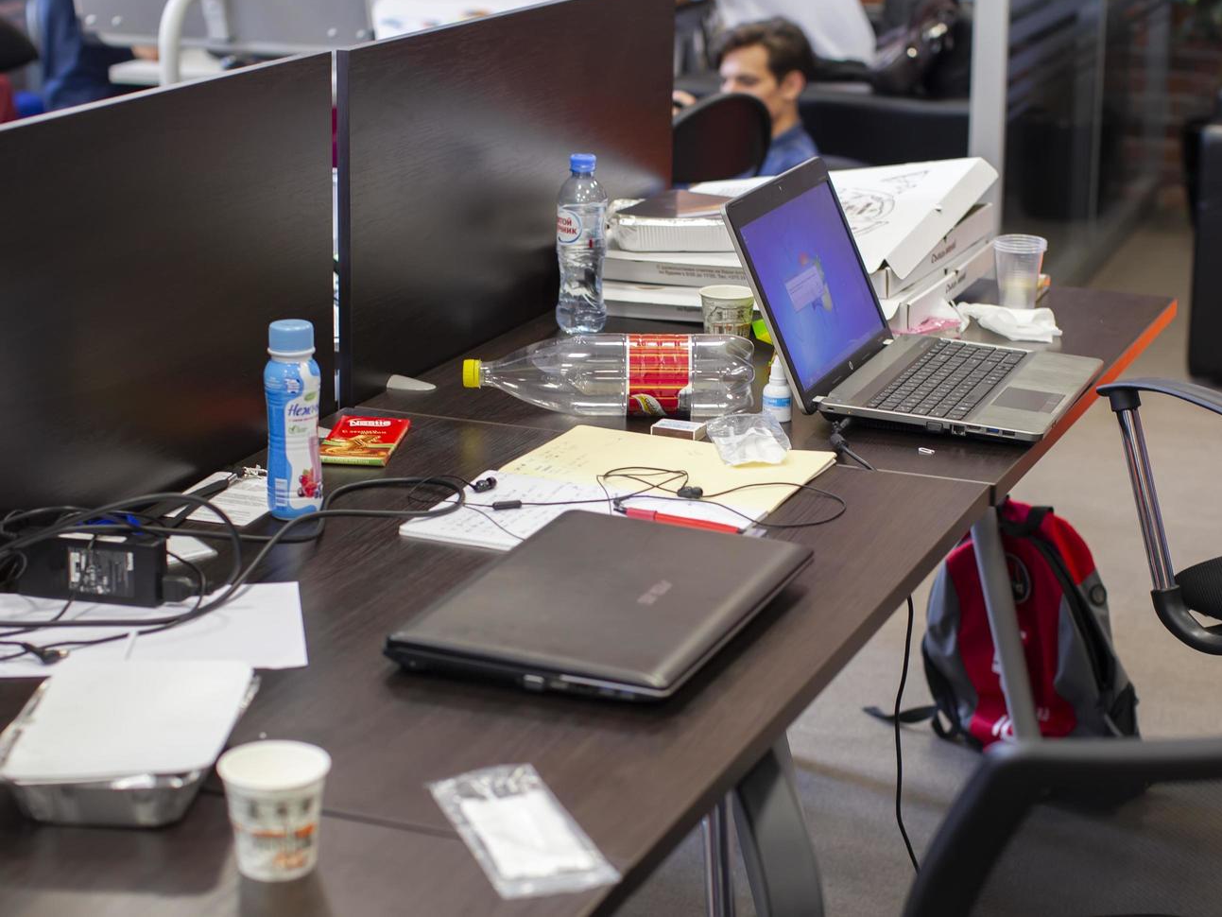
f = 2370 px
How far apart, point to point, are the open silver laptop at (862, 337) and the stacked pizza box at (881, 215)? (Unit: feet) 0.9
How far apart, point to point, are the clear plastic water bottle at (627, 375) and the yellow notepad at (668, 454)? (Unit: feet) 0.6
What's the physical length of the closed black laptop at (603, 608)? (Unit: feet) 1.2
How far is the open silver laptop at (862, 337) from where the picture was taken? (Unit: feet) 8.9
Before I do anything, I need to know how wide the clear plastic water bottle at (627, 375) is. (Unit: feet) 0.3
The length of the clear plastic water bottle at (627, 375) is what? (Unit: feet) 1.1
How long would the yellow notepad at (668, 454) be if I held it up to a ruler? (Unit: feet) 1.1
